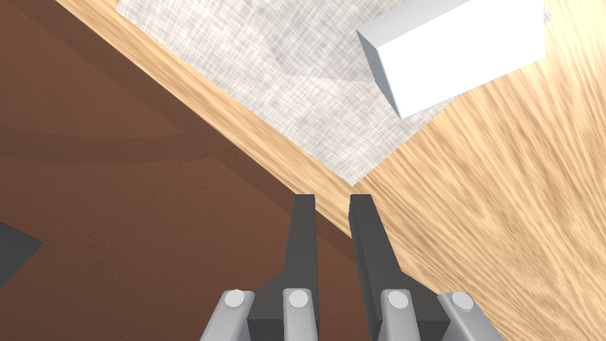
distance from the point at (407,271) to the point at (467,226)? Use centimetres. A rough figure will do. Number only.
12
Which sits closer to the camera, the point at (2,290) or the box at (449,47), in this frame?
box at (449,47)
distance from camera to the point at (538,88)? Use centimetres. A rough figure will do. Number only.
29
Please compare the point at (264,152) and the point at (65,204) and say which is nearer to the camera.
point at (264,152)
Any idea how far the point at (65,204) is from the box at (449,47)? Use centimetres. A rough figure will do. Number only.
162
